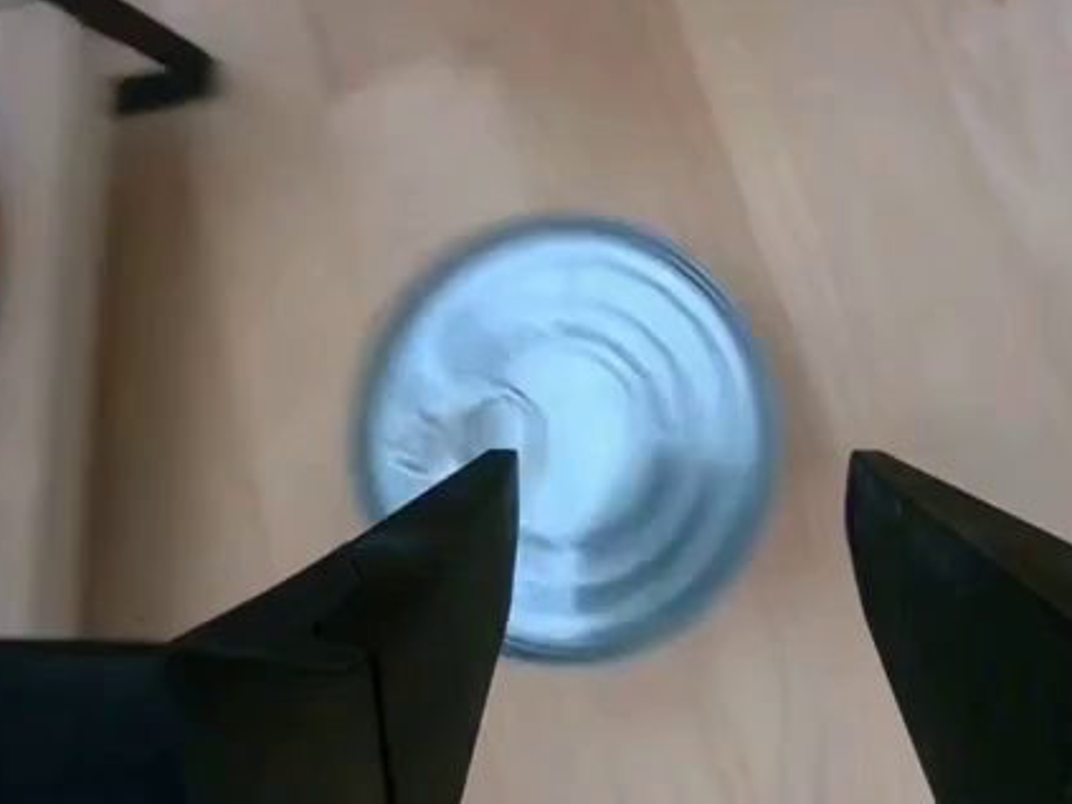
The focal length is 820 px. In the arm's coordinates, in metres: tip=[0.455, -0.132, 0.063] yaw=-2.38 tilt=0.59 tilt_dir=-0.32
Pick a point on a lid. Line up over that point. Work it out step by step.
Lid: pixel (566, 437)
Where the gripper would land: (720, 499)
Offset right in the picture ≈ -0.028 m
Offset up in the picture ≈ 0.011 m
Picture right, in the arm's axes = (cos(yaw), sin(yaw)) = (cos(-2.38), sin(-2.38)) = (-0.724, -0.690)
Picture up, in the arm's axes = (-sin(yaw), cos(yaw)) = (0.690, -0.724)
Move = offset right × picture right + offset up × picture up = -0.028 × (-0.724, -0.690) + 0.011 × (0.690, -0.724) = (0.028, 0.011) m
Goal = tip + move = (0.455, -0.132) + (0.028, 0.011) = (0.483, -0.121) m
Distance to move = √(0.028² + 0.011²) = 0.030 m
Lined up before the move (within 0.02 m)? 0.030 ≥ 0.02, so no
